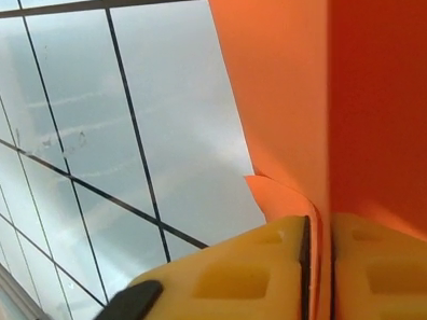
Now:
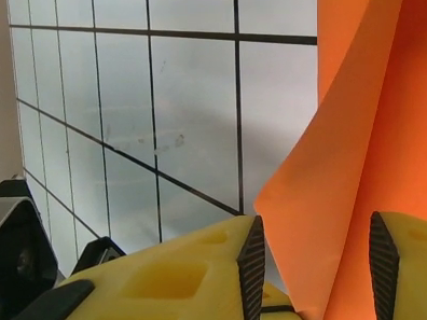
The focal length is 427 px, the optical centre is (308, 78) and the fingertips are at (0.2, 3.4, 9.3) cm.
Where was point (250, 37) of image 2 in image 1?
[124, 0]
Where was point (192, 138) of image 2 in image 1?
[93, 135]
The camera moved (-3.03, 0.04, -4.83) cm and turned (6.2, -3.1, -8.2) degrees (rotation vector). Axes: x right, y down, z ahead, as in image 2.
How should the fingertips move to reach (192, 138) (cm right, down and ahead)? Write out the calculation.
Same point in image 1: (93, 135)
Lens distortion: small
With the camera's turn undone = (93, 135) rotated by (-6.2, 3.1, 8.2) degrees = (109, 151)
Shift in x = 109 - 192 = -83 px
Pixels from centre = 109 - 308 = -199 px
Depth = (focal length * move right - pixels from centre * move ahead) / shift = (427 * (-3.03) - (-199) * (-4.83)) / (-83) = (-1293.81 - 961.17) / (-83) = -2254.98 / (-83) = 27.2 cm
Right of the camera = (x - centre x) * depth / focal length = (192 - 308) * 27.2 / 427 = -7.4 cm
Down from the camera = (y - centre y) * depth / focal length = (138 - 78) * 27.2 / 427 = 3.8 cm
From the fingertips = (right, down, depth) - fingertips = (-7.4, 3.8, 27.2) - (0.2, 3.4, 9.3) = (-7.6, 0.4, 17.9) cm
Between the fingers? no
